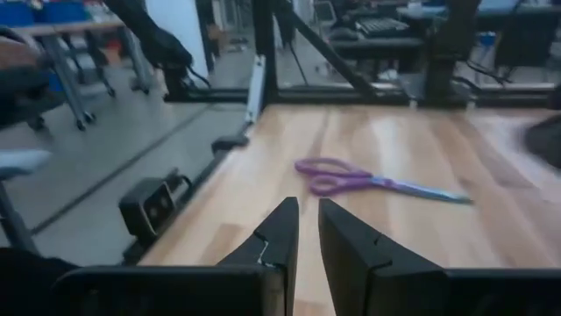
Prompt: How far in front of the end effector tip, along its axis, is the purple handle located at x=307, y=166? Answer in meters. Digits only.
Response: 0.264

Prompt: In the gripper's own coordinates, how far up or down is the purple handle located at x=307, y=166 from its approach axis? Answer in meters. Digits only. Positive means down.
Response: 0.089

